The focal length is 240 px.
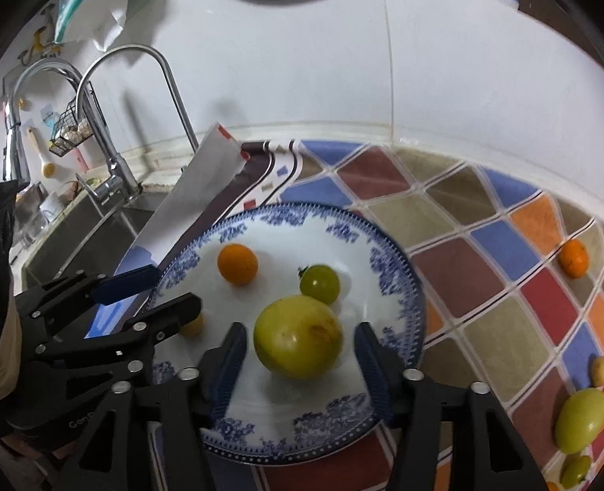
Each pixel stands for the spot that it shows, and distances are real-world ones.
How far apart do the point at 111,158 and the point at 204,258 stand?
14.90 inches

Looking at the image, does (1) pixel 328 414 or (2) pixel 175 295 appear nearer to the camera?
(1) pixel 328 414

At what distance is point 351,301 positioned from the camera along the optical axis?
16.5 cm

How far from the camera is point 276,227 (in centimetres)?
22.9

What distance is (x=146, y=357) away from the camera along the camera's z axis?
0.09 m

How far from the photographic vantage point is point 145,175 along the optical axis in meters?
0.46

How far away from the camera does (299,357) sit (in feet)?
0.36

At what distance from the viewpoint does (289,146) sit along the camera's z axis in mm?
288

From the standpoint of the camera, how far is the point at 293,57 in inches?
8.96

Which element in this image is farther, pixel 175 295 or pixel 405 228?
pixel 405 228

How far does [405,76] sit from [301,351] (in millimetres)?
275

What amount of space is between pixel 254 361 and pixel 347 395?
64mm

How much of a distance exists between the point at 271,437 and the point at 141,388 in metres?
0.08

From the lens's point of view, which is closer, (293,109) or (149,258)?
(149,258)

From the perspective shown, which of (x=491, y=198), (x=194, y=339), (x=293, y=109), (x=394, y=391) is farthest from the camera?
(x=293, y=109)

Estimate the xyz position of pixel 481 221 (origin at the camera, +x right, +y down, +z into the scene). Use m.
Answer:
(0.190, -0.029, 0.206)

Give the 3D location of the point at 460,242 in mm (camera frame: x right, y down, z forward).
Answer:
(147, -5, 192)

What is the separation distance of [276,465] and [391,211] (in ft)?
0.77

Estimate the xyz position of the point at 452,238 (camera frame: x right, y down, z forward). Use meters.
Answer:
(0.141, -0.009, 0.197)

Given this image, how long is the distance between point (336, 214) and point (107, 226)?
463 mm

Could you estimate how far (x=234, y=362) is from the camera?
0.289 feet

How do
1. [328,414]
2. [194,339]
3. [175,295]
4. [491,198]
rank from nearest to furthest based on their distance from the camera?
[328,414], [194,339], [175,295], [491,198]

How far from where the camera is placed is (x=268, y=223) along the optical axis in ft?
0.76
